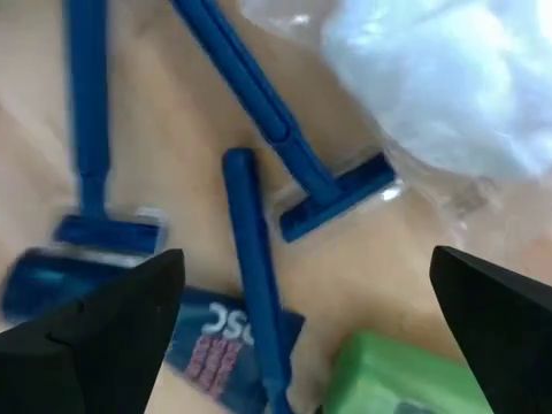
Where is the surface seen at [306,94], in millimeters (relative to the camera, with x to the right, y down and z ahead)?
(9, -34, 113)

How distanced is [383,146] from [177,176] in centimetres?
6.8

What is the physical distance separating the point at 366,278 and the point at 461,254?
36mm

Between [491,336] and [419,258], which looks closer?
[491,336]

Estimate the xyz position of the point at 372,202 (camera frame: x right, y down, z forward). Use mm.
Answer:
(31, -1, 121)

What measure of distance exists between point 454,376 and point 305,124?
0.098 meters

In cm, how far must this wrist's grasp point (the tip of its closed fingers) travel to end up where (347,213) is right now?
2.4

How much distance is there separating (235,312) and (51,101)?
95mm

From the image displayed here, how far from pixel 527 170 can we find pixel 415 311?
59mm

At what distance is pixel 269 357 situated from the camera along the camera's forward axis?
0.438 feet

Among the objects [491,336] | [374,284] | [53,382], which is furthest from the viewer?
[374,284]

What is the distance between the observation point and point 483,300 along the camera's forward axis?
3.52 inches

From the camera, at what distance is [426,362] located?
127mm

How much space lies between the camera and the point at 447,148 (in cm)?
10.9

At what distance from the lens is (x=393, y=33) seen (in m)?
0.100

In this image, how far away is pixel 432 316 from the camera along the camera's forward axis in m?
0.132

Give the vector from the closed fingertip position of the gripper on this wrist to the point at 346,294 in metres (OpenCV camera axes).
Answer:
(0.013, 0.013, 0.025)

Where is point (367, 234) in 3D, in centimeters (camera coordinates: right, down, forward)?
(3.1, 0.9, 12.5)

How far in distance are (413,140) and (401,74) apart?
0.065 ft

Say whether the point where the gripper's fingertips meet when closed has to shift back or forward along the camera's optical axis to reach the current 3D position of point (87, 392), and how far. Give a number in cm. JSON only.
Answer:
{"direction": "back", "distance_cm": 4.5}

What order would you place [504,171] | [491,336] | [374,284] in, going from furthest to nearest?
[374,284]
[504,171]
[491,336]

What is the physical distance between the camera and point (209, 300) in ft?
0.439

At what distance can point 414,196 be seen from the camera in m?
0.118

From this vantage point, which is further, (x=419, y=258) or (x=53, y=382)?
(x=419, y=258)

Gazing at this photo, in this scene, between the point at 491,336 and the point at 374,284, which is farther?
the point at 374,284

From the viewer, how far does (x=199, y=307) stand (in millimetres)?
131

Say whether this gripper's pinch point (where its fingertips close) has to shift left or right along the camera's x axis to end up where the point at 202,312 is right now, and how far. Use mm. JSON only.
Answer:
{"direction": "left", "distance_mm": 37}
